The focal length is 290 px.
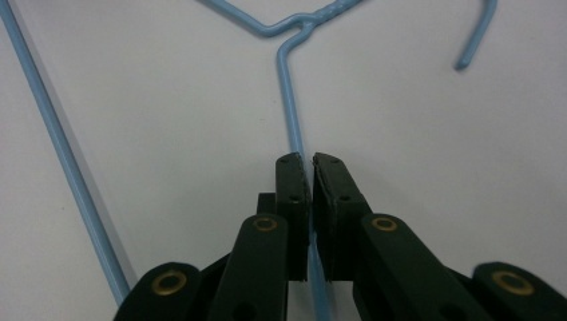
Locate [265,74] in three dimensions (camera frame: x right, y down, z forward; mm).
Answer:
(-7, -37, 124)

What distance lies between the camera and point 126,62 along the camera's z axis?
0.424 ft

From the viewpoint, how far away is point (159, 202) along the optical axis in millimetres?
111

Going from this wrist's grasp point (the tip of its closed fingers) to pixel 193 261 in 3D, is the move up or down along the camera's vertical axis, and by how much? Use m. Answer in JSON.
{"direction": "down", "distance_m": 0.030}

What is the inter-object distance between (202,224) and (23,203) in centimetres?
7.3

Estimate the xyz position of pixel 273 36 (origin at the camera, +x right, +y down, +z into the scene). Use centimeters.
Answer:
(-0.4, -5.5, 12.9)

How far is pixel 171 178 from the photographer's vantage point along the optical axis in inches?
4.47

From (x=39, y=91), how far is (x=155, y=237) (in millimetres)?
87

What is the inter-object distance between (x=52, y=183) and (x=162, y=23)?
0.274 ft

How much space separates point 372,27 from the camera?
127 mm

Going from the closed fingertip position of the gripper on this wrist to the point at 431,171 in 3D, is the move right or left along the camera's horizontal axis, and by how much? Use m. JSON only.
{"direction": "right", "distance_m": 0.047}

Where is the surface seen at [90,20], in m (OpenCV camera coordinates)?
(-0.091, -0.066, 0.137)

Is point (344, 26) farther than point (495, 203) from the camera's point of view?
Yes

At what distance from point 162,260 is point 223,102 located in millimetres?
65

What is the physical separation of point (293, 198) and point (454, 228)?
67 millimetres

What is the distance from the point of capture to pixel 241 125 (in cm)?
11.8

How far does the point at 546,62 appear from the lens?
0.386ft

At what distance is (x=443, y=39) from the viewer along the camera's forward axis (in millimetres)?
123

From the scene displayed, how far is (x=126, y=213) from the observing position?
0.364 ft

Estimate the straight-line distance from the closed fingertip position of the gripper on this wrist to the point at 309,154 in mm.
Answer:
9

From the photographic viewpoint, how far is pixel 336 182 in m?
0.076

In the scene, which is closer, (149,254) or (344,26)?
(149,254)

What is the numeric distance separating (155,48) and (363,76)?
93 millimetres

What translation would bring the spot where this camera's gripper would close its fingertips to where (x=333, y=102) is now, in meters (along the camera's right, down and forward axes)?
(0.012, -0.030, 0.006)
